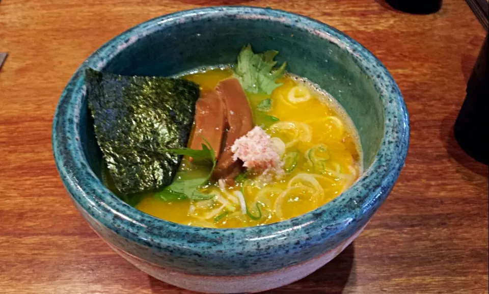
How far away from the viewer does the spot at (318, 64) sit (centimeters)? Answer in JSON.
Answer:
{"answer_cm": 41.8}
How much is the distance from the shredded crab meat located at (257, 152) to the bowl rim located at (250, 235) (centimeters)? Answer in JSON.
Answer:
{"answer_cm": 9.3}
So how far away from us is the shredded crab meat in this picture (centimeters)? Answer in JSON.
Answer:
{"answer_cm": 37.5}
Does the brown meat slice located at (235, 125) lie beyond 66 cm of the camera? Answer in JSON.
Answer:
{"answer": false}
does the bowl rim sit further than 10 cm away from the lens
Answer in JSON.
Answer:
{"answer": true}
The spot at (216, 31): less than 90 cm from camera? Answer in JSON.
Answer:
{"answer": true}
